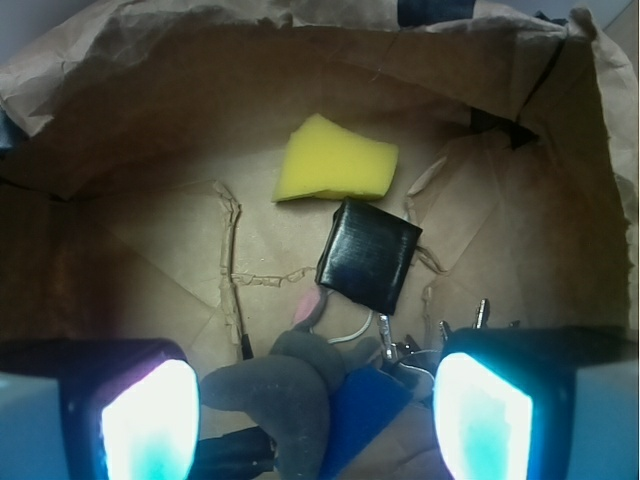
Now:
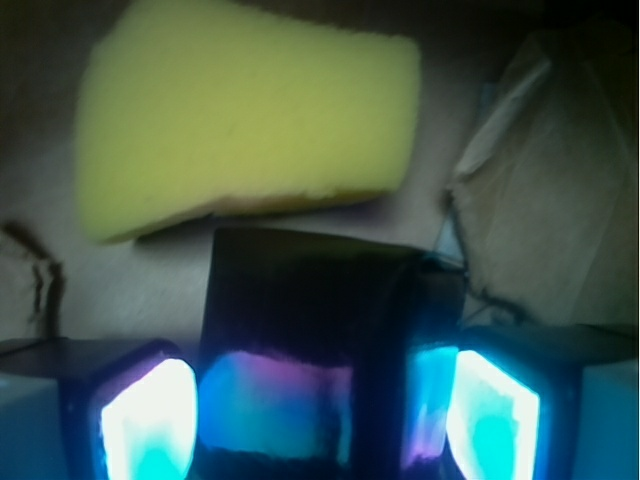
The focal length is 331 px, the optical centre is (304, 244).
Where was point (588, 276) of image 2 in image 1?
[467, 246]
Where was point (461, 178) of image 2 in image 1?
[409, 195]
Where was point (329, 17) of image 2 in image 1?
[371, 120]
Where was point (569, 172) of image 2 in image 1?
[466, 200]
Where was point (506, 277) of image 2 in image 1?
[428, 240]
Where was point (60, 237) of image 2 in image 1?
[244, 194]
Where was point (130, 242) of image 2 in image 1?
[274, 201]
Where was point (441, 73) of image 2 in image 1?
[416, 149]
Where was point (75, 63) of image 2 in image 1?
[265, 124]
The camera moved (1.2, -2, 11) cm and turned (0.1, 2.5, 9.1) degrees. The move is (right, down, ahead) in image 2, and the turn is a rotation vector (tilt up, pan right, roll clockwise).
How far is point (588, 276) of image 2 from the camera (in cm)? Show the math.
Same point in image 1: (467, 246)
Lens distortion: too large to triangulate
Estimated depth: about 7.5 cm
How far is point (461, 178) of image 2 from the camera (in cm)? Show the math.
Same point in image 1: (409, 195)
Lens distortion: small
Without the rotation = (409, 195) rotated by (-0.1, -2.5, -9.1) degrees = (384, 182)
Parallax in x = 384 - 461 = -77 px
Pixels from centre = 384 - 304 = 80 px
Depth = (focal length * move right - pixels from centre * move ahead) / parallax = (331 * 1.2 - 80 * 11) / (-77) = (397.2 - 880) / (-77) = -482.8 / (-77) = 6.3 cm
